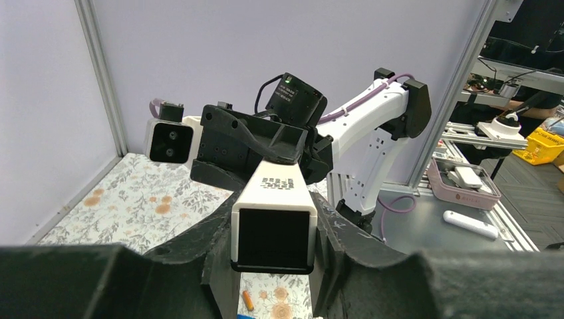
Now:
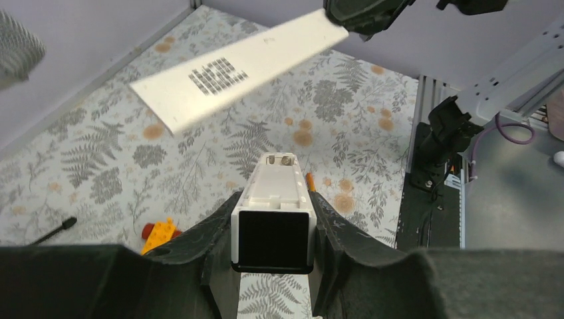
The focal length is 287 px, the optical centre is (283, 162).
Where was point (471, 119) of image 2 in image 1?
[362, 214]
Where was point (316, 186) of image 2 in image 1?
[253, 302]
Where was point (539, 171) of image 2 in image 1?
[437, 232]
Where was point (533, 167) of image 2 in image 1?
[431, 229]
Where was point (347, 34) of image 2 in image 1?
moved
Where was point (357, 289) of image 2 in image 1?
on the gripper
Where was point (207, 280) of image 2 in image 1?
on the gripper
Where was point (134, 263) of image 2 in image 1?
on the gripper
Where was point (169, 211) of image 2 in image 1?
out of view
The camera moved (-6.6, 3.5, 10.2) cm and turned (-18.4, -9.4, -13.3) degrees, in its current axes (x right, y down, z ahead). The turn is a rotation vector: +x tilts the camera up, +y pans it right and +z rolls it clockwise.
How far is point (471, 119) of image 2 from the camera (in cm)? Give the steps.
Match in image 1: (362, 214)
Lens distortion: small
With the camera's turn undone = (362, 214) rotated by (18.4, 9.4, 13.3) degrees = (409, 145)
Disparity in x = 409 - 471 = -62 px
Pixels from centre = 409 - 283 = 126 px
Depth = (focal length × move right - pixels from centre × move ahead) / disparity = (287 × (-6.6) - 126 × 10.2) / (-62) = (-1894.2 - 1285.2) / (-62) = -3179.4 / (-62) = 51.3 cm
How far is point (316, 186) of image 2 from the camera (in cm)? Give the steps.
Match in image 1: (253, 302)
Lens distortion: small
With the camera's turn undone = (253, 302) rotated by (18.4, 9.4, 13.3) degrees = (283, 196)
Disparity in x = 283 - 316 = -33 px
Pixels from centre = 283 - 283 = 0 px
Depth = (focal length × move right - pixels from centre × move ahead) / disparity = (287 × (-6.6) - 0 × 10.2) / (-33) = (-1894.2 - 0) / (-33) = -1894.2 / (-33) = 57.4 cm
